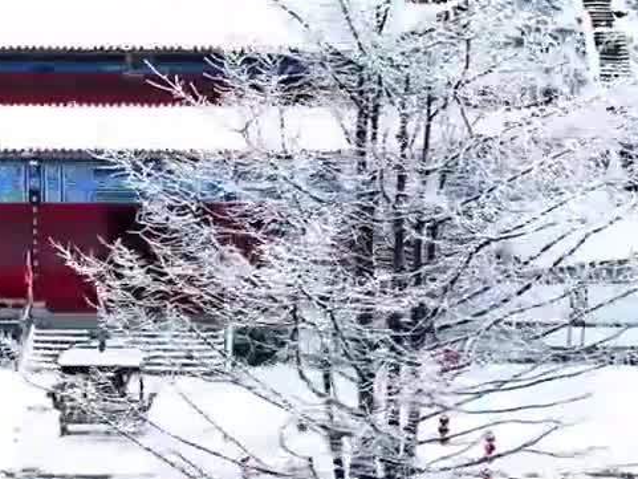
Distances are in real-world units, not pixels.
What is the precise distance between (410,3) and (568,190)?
3.29 m

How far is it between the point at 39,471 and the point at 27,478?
10.8 inches

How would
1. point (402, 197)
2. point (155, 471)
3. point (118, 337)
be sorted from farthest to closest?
point (118, 337) > point (155, 471) > point (402, 197)

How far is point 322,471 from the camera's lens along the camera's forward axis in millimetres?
16342

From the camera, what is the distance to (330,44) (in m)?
11.6

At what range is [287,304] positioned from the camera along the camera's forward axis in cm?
1174

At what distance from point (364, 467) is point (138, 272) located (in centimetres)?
310

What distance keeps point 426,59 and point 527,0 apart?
33.1m

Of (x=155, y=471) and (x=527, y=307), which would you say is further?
(x=155, y=471)

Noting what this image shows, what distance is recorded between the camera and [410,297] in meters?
11.0

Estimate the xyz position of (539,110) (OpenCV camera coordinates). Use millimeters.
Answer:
(1801, -1057, 12235)

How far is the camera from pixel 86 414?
68.3 ft

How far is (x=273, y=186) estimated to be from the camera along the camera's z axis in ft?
39.4

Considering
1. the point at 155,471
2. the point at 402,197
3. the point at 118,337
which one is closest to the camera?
the point at 402,197

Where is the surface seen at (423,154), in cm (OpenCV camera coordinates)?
(81, -66, 1149)

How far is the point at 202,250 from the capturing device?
12.9 metres

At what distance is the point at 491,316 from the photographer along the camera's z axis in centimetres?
1195

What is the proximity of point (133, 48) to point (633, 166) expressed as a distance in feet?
49.1

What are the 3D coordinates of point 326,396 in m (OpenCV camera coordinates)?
(0.06, 1.28, 11.67)

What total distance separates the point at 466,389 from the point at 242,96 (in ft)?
12.0

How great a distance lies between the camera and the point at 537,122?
39.5 feet

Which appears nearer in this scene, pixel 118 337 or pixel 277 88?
pixel 277 88

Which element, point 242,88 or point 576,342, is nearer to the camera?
point 242,88
